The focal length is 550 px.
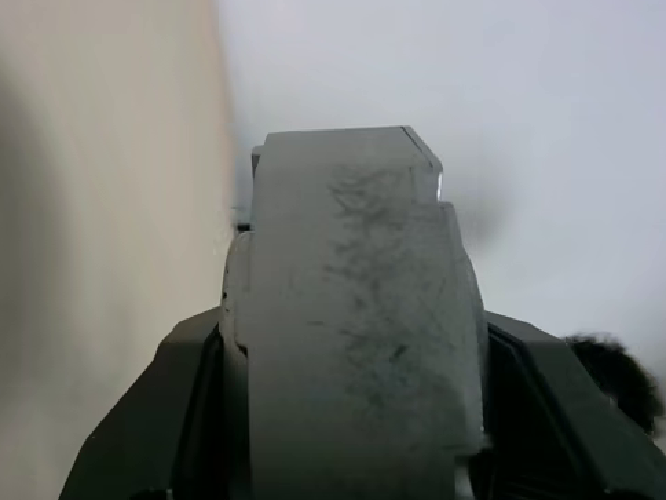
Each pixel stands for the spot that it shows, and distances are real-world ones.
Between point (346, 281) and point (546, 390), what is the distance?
2.9 cm

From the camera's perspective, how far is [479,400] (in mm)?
68

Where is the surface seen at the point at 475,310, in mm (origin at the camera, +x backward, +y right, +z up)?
(-77, 20, -9)

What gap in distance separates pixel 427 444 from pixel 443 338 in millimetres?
14

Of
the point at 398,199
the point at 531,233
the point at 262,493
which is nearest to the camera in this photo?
the point at 262,493

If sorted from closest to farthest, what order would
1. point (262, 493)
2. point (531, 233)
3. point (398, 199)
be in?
point (262, 493) < point (398, 199) < point (531, 233)

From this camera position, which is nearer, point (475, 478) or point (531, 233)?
point (475, 478)

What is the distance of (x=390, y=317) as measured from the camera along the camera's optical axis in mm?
72

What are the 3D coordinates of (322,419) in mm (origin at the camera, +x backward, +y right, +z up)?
(-65, -1, -21)

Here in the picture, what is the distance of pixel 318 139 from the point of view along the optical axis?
0.101 metres

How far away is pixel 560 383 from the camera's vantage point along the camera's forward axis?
0.068m

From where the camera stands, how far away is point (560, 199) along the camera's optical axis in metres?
0.895

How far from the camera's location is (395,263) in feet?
0.253

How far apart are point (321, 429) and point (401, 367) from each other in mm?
13

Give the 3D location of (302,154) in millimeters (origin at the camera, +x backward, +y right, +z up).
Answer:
(-94, -5, 16)

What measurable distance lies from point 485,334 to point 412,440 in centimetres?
1.9

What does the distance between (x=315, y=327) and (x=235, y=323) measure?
0.035ft

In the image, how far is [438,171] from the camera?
0.089m

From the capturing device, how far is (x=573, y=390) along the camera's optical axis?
0.067 meters

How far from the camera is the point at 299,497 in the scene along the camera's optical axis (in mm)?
64

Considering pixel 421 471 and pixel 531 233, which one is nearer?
pixel 421 471
